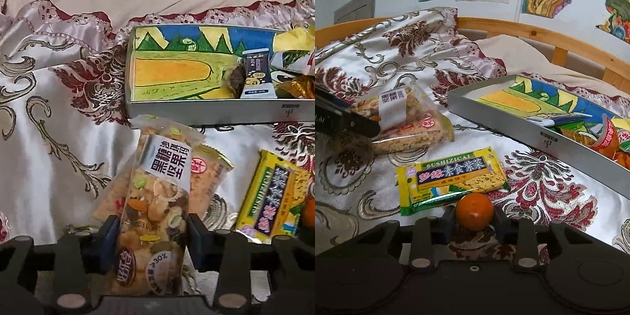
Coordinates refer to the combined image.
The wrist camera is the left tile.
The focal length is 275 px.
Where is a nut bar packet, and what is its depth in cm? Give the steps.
Position in the image: (156, 193)
Edge pixels: (122, 213), (185, 219)
Size in the image = sqrt((185 - 122)^2 + (219 - 213)^2) = 63 px
Physical size ≈ 3.2 cm
Depth = focal length * physical size / size in the image = 275 * 3.2 / 63 = 14.0 cm
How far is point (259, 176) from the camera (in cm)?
22.8
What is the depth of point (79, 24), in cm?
40.5
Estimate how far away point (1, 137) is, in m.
0.220
